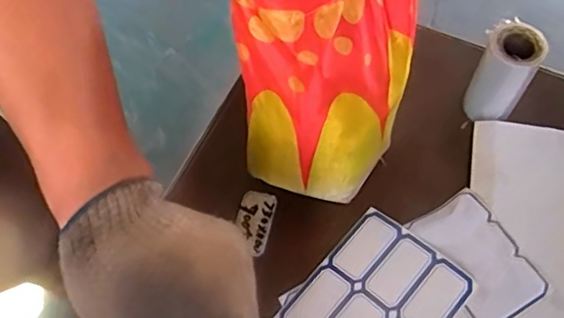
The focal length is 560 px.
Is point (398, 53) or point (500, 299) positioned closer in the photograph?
point (398, 53)

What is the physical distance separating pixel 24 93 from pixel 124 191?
0.256 feet

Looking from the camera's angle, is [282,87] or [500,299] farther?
[500,299]

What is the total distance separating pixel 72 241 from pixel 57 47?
111 millimetres

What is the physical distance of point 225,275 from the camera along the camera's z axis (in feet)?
1.041

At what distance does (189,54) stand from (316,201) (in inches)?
42.63

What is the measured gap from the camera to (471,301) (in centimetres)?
47.5

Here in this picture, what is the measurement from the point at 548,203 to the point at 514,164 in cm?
4.6

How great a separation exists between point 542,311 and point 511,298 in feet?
0.087

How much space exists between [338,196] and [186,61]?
1.094 m

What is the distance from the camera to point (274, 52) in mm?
380

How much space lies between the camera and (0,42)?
31.3cm

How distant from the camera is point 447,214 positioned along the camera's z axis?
0.513m

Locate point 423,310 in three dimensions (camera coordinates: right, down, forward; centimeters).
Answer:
(11.9, 12.7, 47.1)

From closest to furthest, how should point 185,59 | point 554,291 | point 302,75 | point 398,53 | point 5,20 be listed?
point 5,20 < point 302,75 < point 398,53 < point 554,291 < point 185,59

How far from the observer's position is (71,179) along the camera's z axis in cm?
33.0

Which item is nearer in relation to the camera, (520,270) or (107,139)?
(107,139)

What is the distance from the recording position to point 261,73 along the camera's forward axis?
15.84 inches

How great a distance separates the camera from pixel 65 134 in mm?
326

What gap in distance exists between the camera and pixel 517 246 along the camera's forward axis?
0.489 meters

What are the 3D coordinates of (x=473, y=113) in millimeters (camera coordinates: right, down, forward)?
(189, -45, 550)

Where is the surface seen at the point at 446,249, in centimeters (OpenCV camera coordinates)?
(14.6, 8.0, 49.5)

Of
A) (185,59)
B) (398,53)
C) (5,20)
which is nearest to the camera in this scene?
(5,20)
